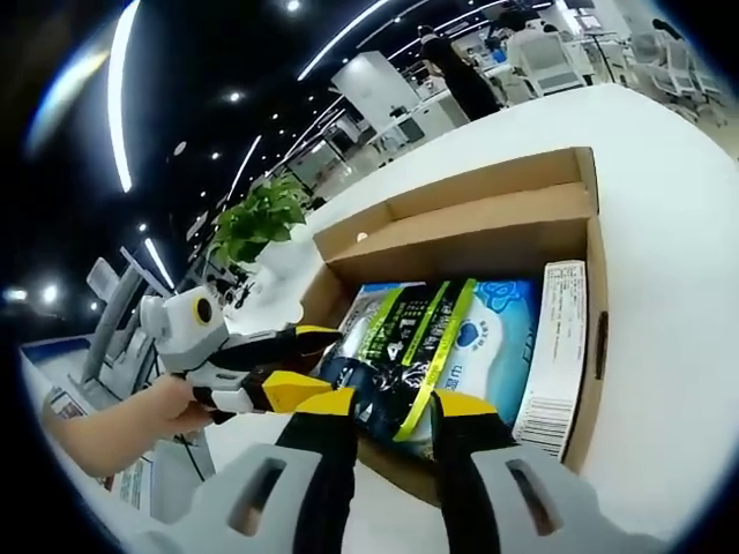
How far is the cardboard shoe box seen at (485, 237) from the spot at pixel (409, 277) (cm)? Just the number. 9.6
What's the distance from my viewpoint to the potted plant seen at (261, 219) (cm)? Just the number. 62.6
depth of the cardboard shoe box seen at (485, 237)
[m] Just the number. 0.153
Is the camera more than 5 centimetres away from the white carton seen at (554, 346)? Yes
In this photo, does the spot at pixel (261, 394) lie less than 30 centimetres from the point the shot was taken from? Yes
